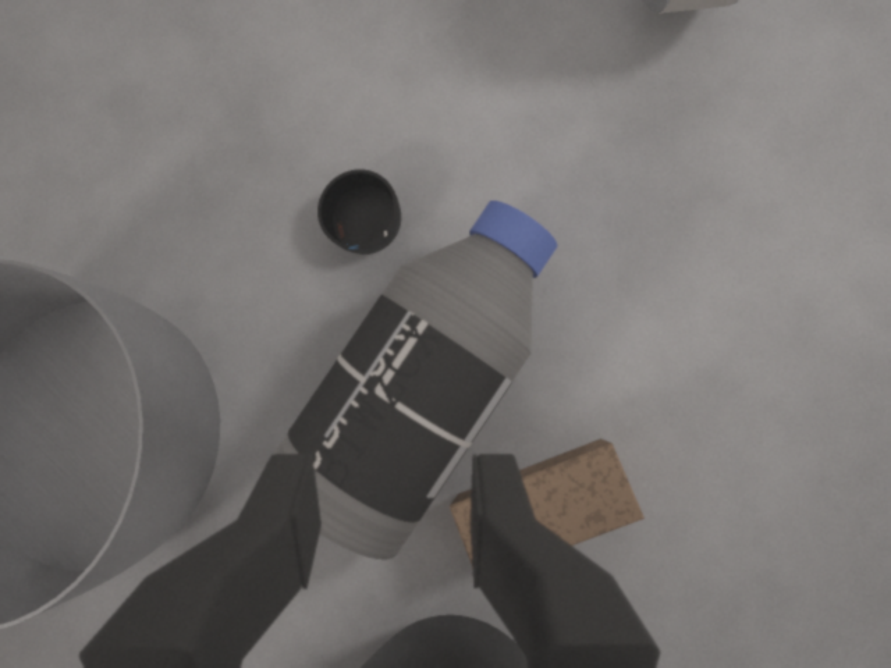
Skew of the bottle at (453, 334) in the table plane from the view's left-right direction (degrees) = 56
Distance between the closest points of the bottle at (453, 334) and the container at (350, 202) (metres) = 0.022
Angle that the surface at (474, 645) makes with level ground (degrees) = 85
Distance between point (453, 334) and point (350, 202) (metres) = 0.098
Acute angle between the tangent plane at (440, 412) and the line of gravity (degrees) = 56
